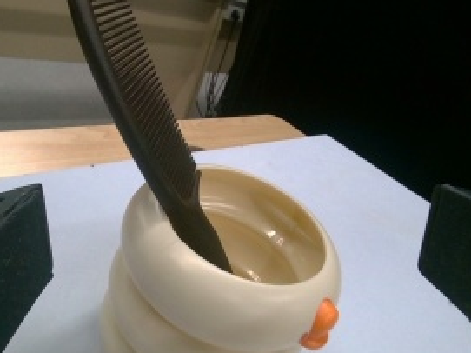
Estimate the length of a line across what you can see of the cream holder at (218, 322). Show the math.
True span ≈ 10.0 cm
Edge pixels: (110, 281), (339, 281)
Apparent span = 339 − 110 = 229 px
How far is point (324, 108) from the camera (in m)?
1.298
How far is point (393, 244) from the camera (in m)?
0.381
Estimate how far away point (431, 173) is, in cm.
107.7
